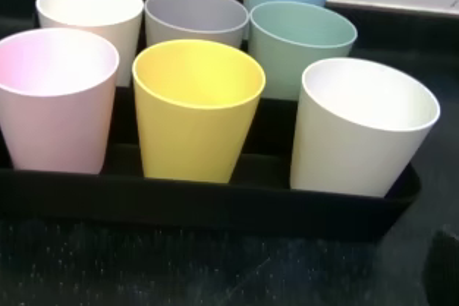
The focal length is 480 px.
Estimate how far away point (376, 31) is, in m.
0.49
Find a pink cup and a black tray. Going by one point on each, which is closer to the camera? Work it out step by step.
Pink cup: at (49, 66), depth ~ 29.6 cm
Black tray: at (251, 204), depth ~ 26.4 cm
Comparison: 26.4 < 29.6
Answer: black tray
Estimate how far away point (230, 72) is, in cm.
29.5
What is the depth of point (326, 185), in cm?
26.7
